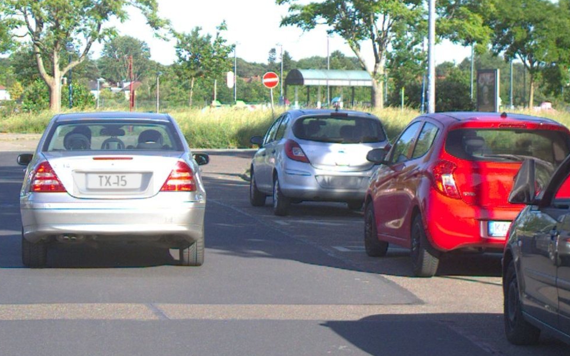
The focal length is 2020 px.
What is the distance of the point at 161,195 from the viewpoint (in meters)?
17.2

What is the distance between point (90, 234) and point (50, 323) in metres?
3.09

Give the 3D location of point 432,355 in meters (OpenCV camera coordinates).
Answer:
(0.93, 1.12, 12.89)

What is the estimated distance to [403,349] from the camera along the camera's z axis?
43.2 ft

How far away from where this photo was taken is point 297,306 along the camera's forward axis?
1572 cm

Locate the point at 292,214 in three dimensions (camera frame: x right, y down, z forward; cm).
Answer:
(11, 51, 2828)

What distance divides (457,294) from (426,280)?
47.1 inches

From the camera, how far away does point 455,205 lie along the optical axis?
17.6 metres

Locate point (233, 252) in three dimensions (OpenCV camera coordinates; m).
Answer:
(-0.53, 0.76, 20.88)

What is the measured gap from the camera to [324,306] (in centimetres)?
1583

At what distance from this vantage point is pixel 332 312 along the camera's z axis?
606 inches

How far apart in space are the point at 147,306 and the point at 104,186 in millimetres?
2123

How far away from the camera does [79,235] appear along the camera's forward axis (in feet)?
56.8

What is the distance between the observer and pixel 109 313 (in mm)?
14831

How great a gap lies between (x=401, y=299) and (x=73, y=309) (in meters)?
2.74

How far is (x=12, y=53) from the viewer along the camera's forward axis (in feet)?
236
